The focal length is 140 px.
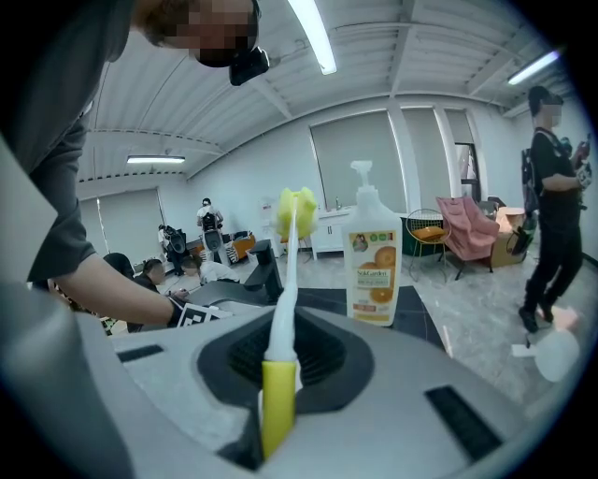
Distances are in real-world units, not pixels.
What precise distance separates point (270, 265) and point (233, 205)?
3.529 meters

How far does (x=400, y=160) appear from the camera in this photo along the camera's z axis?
1977mm

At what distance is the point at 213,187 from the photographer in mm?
3543

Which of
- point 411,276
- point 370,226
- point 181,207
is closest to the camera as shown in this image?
point 370,226

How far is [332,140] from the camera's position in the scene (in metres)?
2.318

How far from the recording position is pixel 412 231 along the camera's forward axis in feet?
4.408

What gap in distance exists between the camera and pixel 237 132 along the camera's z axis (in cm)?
252.8

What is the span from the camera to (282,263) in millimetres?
2679

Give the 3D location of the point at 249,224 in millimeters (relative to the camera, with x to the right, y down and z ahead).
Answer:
(-1037, -349, 3440)

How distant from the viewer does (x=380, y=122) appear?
6.199 feet

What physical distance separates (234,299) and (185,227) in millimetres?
4618

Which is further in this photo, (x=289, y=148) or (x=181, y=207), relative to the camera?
(x=181, y=207)

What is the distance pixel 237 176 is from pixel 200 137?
1227mm

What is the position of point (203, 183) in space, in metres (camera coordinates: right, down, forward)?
(-2.632, -1.649, 3.658)

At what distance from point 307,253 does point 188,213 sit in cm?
392.1

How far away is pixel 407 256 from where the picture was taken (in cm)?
176.6

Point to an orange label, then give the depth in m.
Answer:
[372, 257], 0.200 m
